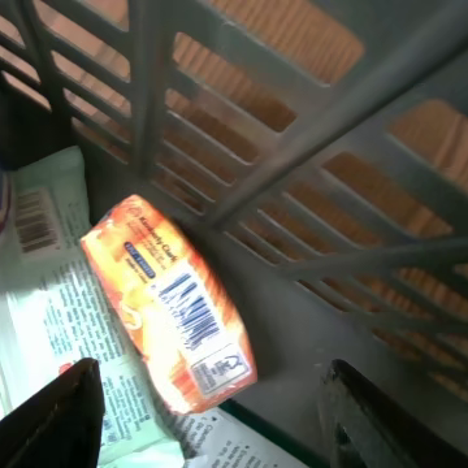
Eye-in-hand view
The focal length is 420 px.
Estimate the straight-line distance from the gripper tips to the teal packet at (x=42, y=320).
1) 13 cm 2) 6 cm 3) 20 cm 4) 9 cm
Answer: 4) 9 cm
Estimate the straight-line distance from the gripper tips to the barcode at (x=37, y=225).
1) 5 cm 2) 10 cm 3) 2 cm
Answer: 2) 10 cm
